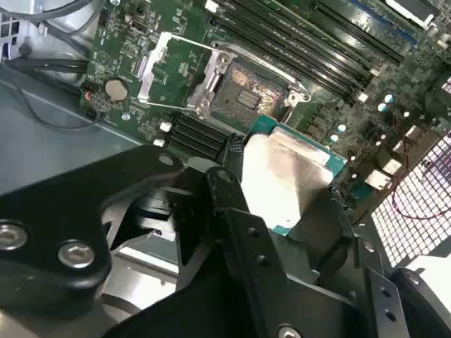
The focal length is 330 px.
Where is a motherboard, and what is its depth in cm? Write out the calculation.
Pixel: (184, 74)
Opposite edges: (82, 103), (428, 103)
Size in pixels = 428 - 82 = 346 px
Actual size ~ 33.2 cm
Depth = focal length * actual size / size in pixels = 330 * 33.2 / 346 = 31.7 cm
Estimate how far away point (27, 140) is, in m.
0.26
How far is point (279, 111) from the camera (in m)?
0.32
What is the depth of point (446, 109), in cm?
29.1
